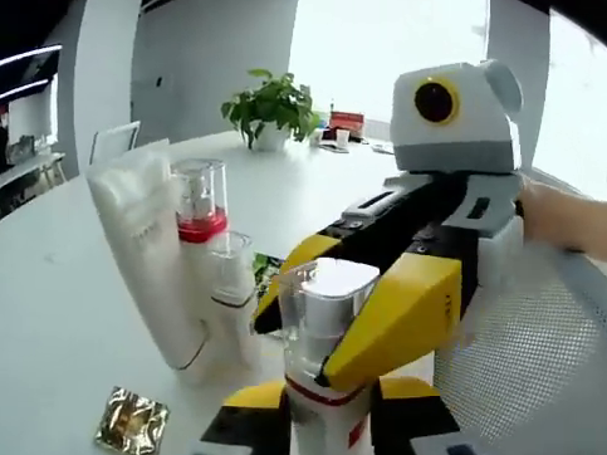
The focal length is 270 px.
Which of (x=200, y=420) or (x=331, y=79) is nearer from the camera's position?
(x=200, y=420)

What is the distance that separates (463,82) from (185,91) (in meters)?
3.24

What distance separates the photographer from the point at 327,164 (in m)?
0.91

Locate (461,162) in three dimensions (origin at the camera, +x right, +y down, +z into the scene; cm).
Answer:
(8.5, -3.8, 12.3)

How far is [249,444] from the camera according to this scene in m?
0.06

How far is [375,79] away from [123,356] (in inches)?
98.41

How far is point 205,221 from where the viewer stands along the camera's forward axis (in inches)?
6.81

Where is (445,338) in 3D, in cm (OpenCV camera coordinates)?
(4.4, 3.4, 6.9)

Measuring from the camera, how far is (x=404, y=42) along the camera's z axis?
181.7cm

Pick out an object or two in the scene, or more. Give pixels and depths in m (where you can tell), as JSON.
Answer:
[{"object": "clear cap", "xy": [306, 348]}, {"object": "gold foil sachet", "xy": [131, 421], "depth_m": 0.137}, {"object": "red collar", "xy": [204, 226], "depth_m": 0.170}, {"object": "white mesh chair", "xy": [558, 394]}, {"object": "smaller clear-capped bottle", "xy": [231, 293]}, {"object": "white tube", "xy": [143, 262], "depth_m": 0.125}]

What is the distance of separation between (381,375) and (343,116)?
170.0 centimetres

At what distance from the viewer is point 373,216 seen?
12.2 cm

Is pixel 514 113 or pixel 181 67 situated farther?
pixel 181 67

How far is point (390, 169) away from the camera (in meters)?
0.94

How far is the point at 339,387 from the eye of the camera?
0.194 feet

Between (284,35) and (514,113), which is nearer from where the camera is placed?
(514,113)

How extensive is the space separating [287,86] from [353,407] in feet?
3.50

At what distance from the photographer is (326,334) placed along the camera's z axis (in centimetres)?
7.1
